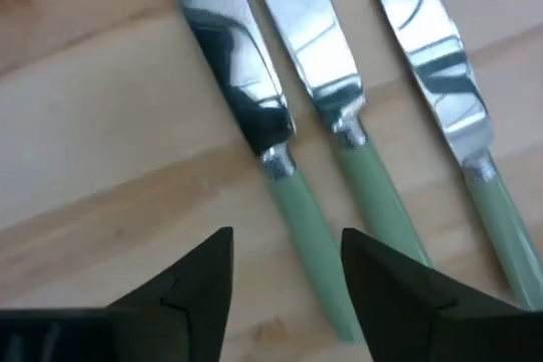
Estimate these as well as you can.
(1) Suppose the gripper picks items starting from the bottom of the frame and working up. Which of the green-handled knife near (x=422, y=25) or the green handle near (x=382, y=210) does it pick second?
Solution: the green-handled knife
(2) Moving the green handle near (x=382, y=210) away from the photo's centre by pushing: which side is the pusher on, right or left?
Solution: left
(3) If this photo were rotated 360 degrees, which side would the green-handled knife near (x=422, y=25) be on, right or left?
Solution: right
(4) To line up the gripper with the green-handled knife near (x=422, y=25), which way, right or left, should the gripper be moved in the camera's view?
Solution: right
